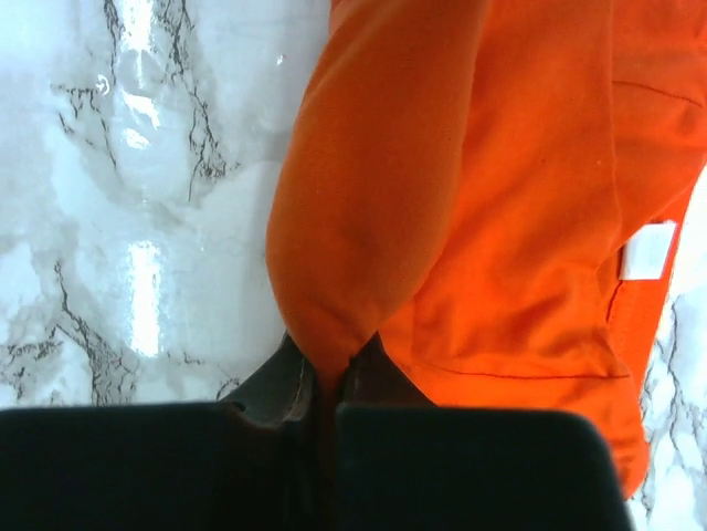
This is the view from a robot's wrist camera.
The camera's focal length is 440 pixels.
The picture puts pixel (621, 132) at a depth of 7.2in.
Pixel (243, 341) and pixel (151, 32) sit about 4.6in from each other.
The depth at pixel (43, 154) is 5.9in.
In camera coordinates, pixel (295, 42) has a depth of 6.3in.
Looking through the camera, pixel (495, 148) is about 6.7in away.
